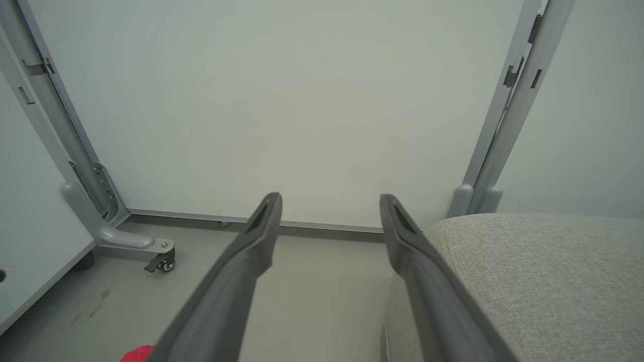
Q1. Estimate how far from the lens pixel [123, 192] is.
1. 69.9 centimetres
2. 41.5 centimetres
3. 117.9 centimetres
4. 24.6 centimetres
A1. 1. 69.9 centimetres

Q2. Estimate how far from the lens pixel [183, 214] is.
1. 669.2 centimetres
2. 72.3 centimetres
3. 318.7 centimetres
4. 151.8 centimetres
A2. 2. 72.3 centimetres

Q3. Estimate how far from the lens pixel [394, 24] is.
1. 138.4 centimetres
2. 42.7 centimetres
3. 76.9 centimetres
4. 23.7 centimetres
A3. 2. 42.7 centimetres

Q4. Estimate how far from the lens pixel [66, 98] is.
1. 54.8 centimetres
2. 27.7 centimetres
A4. 1. 54.8 centimetres

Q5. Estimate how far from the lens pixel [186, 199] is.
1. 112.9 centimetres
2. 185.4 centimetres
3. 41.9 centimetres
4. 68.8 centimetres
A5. 4. 68.8 centimetres

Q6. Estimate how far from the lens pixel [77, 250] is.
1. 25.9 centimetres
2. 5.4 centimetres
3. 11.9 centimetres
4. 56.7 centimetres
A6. 4. 56.7 centimetres

